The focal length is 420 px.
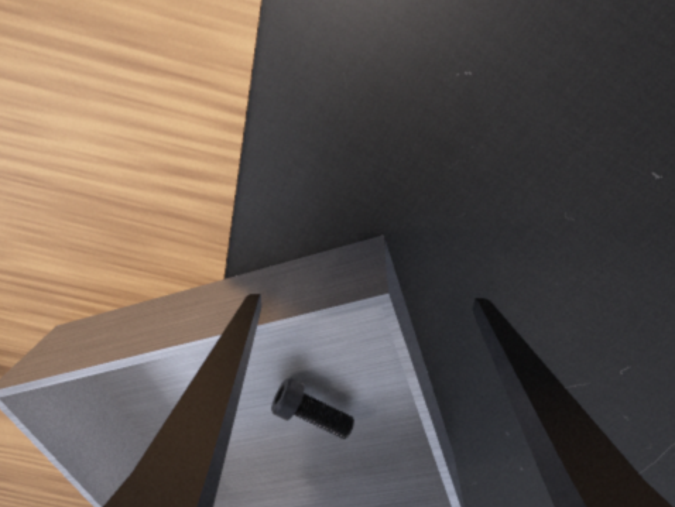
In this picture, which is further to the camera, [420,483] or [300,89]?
[420,483]

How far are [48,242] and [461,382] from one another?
17.0 cm

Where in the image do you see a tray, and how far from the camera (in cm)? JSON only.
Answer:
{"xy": [261, 445], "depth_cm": 19.6}

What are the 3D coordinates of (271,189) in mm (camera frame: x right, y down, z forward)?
(-22, -21, 141)

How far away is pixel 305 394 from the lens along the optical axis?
0.559 ft

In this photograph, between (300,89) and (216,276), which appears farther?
(216,276)

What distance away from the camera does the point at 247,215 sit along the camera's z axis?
14.6cm

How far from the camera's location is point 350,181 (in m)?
0.138

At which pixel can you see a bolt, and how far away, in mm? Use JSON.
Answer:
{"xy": [309, 410], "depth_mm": 167}

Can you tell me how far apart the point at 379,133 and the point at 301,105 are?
2.5 cm

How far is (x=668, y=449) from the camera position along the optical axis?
0.187 metres

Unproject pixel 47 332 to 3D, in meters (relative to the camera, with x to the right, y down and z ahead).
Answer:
(-0.121, 0.033, 0.175)

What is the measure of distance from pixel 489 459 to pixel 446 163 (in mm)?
145

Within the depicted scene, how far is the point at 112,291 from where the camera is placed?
0.163 m

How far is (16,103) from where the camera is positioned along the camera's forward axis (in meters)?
0.131

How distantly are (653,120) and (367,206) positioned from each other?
3.46 inches

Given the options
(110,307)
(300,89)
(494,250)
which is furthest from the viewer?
(110,307)

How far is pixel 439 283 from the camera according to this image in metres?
0.154

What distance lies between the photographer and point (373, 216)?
0.144 m
